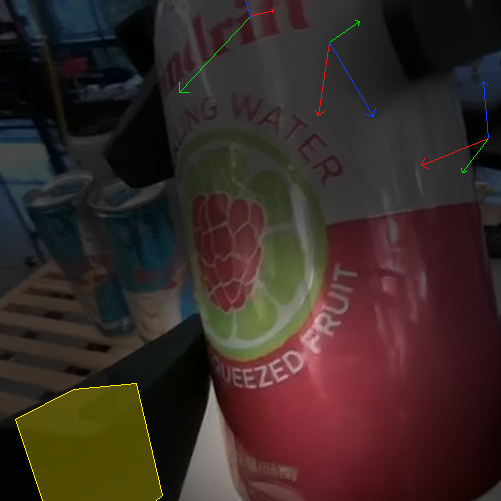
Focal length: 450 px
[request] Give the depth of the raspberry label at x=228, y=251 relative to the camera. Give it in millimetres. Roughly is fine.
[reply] 79 mm.
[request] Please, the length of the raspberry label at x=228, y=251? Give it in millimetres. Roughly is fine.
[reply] 38 mm.
